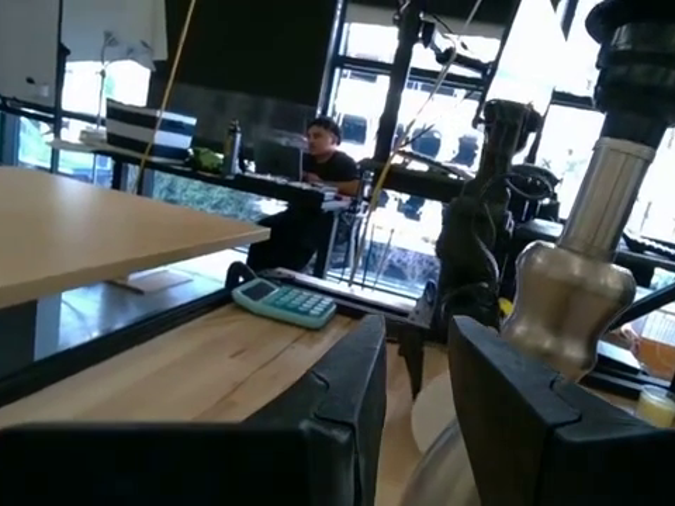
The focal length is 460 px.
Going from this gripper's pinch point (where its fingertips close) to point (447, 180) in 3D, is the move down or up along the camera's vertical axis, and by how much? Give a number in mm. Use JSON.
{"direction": "up", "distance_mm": 198}

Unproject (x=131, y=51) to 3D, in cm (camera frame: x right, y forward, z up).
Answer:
(-155.1, 353.3, 152.6)

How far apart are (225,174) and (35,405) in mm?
1928

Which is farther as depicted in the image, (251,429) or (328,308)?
(328,308)

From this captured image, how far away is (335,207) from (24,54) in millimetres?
2705

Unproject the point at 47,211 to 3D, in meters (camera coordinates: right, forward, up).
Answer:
(-0.510, 0.831, 0.073)

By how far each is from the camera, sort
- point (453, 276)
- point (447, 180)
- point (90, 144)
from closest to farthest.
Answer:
point (453, 276) → point (447, 180) → point (90, 144)

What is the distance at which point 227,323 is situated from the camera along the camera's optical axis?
682mm

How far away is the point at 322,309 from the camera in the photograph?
750mm

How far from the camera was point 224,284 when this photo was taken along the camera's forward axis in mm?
805

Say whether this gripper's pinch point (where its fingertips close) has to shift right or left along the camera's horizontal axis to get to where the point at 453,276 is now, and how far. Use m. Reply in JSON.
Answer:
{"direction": "right", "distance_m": 0.113}

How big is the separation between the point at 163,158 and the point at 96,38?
1.838 meters

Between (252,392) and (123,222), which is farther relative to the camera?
(123,222)

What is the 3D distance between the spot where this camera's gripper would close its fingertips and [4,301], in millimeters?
521

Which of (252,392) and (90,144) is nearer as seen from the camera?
(252,392)

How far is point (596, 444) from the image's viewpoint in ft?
0.143

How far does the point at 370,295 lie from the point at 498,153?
15.27 inches

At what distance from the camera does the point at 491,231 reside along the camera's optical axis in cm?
56.7

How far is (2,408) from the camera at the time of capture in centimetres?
41.8

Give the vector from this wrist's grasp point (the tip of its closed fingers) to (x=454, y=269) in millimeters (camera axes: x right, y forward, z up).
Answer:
(115, 394, 2)

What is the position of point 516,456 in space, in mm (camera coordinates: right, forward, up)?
(26, 63, -29)

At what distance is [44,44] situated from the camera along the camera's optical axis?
3.311 metres

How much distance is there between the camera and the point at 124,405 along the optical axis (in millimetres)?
452

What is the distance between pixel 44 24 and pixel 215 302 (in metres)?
3.562

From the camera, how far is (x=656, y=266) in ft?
2.953

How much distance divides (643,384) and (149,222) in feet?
3.108

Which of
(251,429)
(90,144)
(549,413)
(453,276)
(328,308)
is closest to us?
(251,429)
